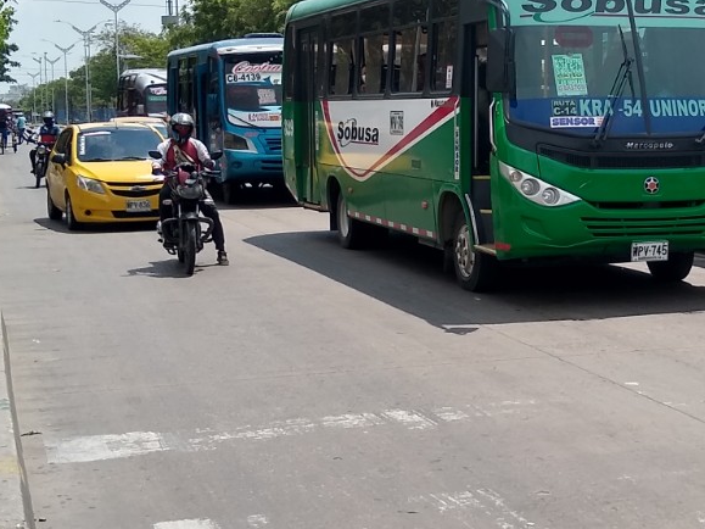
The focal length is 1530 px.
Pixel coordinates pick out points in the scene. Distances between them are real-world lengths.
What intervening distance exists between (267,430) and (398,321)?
3854 millimetres

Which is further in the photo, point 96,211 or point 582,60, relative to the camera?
point 96,211

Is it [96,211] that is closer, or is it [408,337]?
[408,337]

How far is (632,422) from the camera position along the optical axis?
809cm

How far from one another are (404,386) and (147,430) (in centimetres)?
167

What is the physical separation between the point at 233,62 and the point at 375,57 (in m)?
11.3

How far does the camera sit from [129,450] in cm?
799

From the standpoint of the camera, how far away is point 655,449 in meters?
7.47

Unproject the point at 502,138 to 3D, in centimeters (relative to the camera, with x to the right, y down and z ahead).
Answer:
(120, -101, 1218)

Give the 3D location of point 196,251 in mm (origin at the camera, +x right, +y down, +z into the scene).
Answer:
(-1564, -137, 15749)

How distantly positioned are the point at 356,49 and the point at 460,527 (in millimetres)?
11007

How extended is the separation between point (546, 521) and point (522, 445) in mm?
1363

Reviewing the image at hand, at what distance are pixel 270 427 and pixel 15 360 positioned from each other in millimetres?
3198

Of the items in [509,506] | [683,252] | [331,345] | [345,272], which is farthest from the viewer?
[345,272]

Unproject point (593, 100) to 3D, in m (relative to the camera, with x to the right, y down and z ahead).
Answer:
(1.94, -1.32, 12.18)

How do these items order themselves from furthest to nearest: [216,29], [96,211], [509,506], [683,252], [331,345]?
[216,29], [96,211], [683,252], [331,345], [509,506]

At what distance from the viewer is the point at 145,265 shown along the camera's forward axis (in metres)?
16.9

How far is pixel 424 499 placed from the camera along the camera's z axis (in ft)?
22.2

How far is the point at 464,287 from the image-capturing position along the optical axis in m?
13.7

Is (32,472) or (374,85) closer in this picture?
(32,472)

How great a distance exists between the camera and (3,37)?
7014 centimetres

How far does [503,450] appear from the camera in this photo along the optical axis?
759 cm

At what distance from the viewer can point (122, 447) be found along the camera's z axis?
26.4 ft
